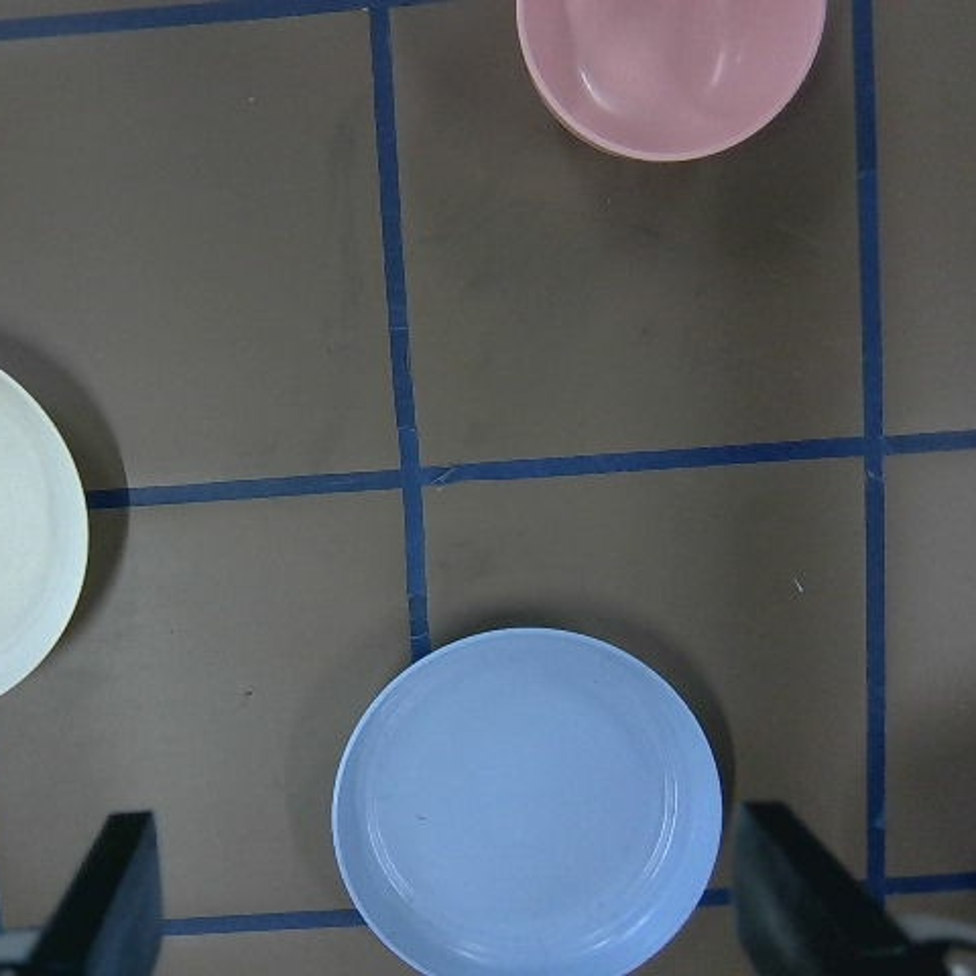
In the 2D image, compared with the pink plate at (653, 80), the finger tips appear lower.
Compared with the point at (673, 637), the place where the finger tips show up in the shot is lower.
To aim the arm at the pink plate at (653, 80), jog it 12.8 centimeters right and 23.1 centimeters up.
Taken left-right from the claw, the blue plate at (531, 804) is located 7.4 centimeters right.
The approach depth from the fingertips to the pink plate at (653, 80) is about 32.7 centimeters.
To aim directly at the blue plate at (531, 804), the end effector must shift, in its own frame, down.
